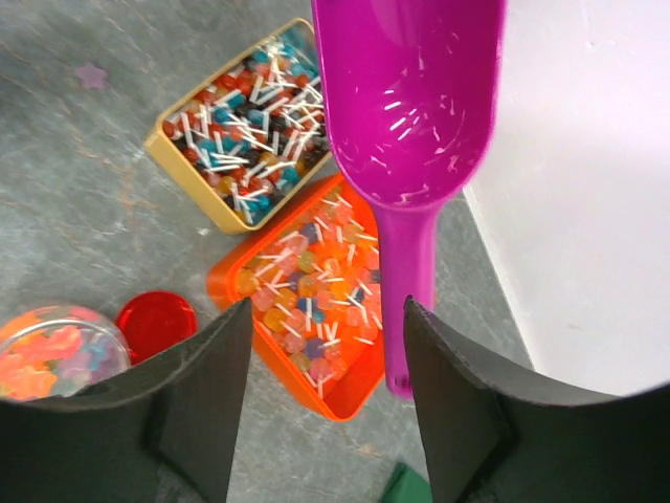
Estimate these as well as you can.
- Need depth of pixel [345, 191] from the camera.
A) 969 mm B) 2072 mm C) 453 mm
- C
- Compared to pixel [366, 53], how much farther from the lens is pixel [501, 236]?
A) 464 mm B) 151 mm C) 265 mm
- A
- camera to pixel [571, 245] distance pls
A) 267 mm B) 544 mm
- B
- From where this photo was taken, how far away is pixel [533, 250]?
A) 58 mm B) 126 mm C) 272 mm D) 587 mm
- D
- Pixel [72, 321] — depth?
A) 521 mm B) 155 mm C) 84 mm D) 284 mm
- D
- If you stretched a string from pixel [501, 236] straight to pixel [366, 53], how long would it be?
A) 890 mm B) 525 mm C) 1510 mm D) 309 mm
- B
